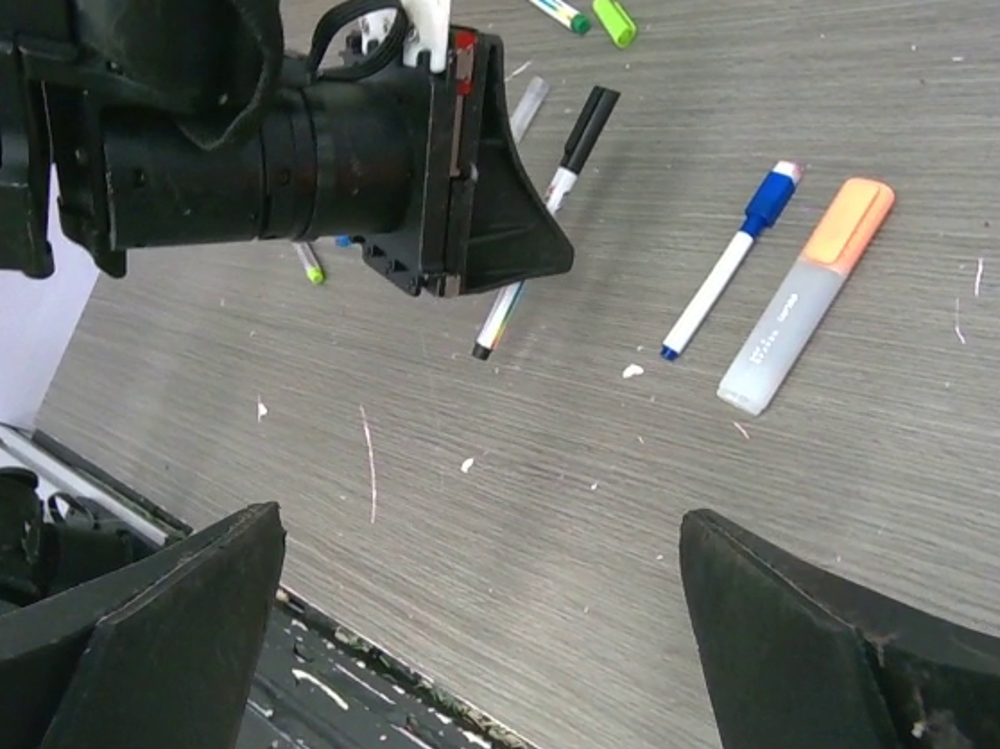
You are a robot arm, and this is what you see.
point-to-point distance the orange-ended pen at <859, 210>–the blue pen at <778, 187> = 4.2 cm.
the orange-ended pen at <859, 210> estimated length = 11.5 cm.
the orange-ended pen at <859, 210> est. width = 2.3 cm.
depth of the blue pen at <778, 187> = 33.7 cm.
